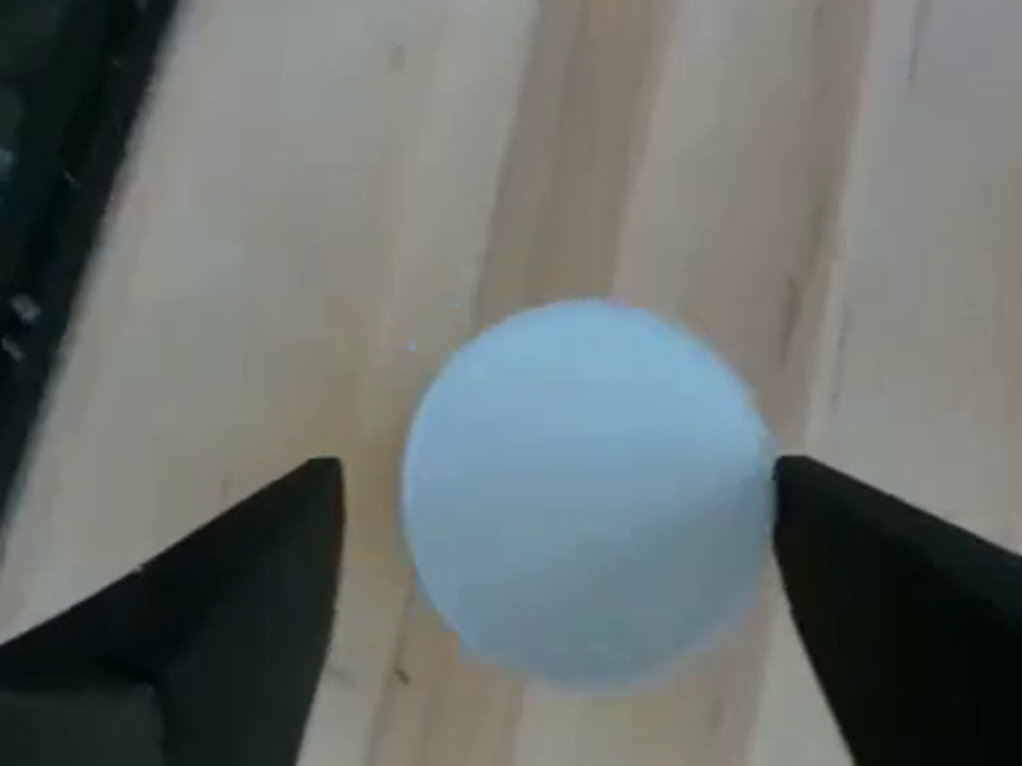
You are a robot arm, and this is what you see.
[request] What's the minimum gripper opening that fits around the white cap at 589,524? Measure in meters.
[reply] Approx. 0.043 meters.
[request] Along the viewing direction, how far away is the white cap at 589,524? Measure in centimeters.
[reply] Approx. 10.0 centimeters.
